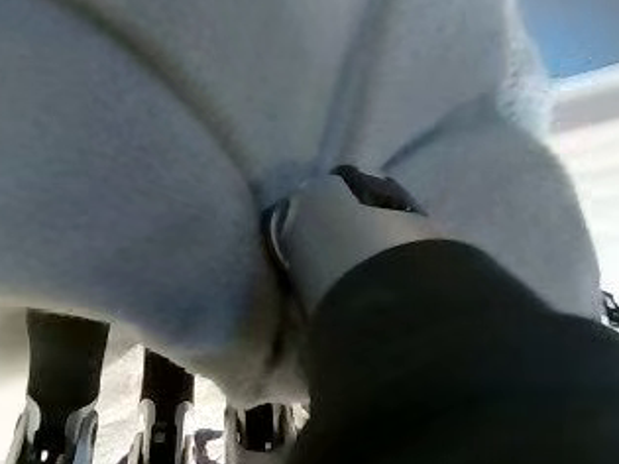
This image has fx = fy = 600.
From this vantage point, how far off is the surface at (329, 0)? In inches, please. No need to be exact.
4 in
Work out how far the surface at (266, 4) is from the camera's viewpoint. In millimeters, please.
92 mm
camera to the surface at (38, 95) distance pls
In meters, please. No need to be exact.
0.07 m
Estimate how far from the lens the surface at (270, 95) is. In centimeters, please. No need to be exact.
9 cm
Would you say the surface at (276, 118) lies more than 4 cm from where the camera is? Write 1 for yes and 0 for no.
1
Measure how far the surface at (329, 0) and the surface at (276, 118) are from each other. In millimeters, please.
21 mm
